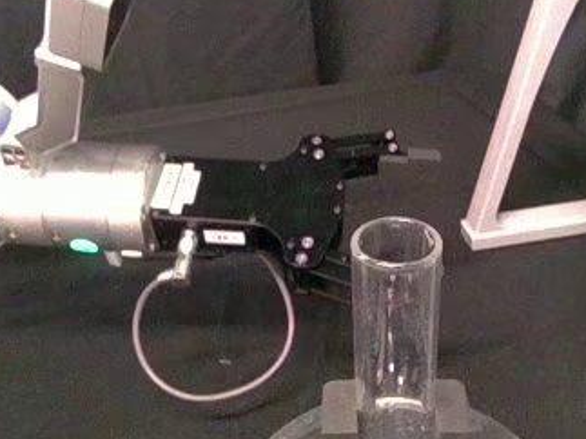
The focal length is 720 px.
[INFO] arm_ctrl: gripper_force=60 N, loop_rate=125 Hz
1. Taking depth into account, what's the distance between the test tube at pixel (394,345) and the point at (294,140)? Roughly is fine.
I'd say 563 mm.
2. Where along the depth axis is the point at (363,140), counting from the camera? Roughly is fine.
Estimated at 399 mm.
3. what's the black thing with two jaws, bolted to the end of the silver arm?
It's a robot gripper.
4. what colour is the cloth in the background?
black
5. Give me the range from the camera to the test tube at pixel (394,345). Roughly is fine.
Looks like 134 mm.
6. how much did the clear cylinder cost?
can't tell from the photo
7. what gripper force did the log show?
The log shows a gripper force of 60 N.
